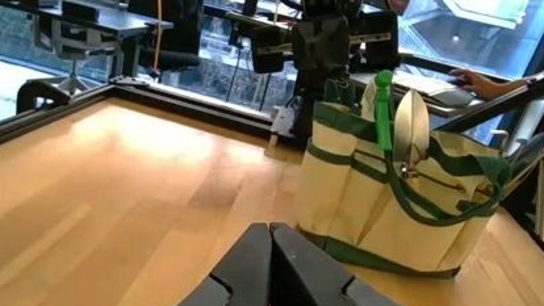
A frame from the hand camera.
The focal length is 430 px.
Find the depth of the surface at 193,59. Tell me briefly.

The surface at 193,59 is at a depth of 305.8 cm.

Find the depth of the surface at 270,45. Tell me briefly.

The surface at 270,45 is at a depth of 58.9 cm.

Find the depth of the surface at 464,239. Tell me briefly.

The surface at 464,239 is at a depth of 45.3 cm.

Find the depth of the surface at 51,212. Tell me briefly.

The surface at 51,212 is at a depth of 38.5 cm.

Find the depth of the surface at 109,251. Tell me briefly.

The surface at 109,251 is at a depth of 35.7 cm.

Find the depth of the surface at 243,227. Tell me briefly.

The surface at 243,227 is at a depth of 46.0 cm.

